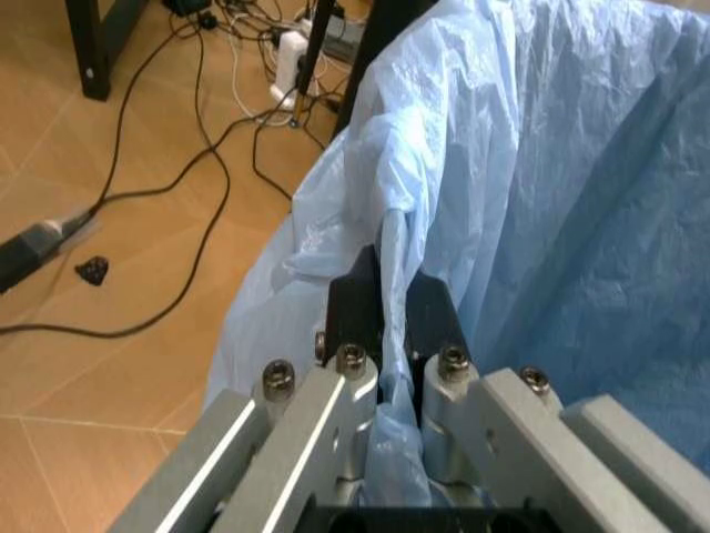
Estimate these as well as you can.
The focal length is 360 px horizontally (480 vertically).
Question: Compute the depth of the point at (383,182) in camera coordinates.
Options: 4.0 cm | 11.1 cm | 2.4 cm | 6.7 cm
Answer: 11.1 cm

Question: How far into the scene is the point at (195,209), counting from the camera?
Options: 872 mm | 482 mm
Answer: 872 mm

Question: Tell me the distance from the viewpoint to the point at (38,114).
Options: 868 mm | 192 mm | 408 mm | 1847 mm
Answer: 868 mm

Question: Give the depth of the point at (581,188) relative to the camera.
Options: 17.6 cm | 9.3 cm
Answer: 17.6 cm

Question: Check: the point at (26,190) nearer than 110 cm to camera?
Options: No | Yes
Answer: Yes

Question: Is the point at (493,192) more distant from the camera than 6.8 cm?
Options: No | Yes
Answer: Yes

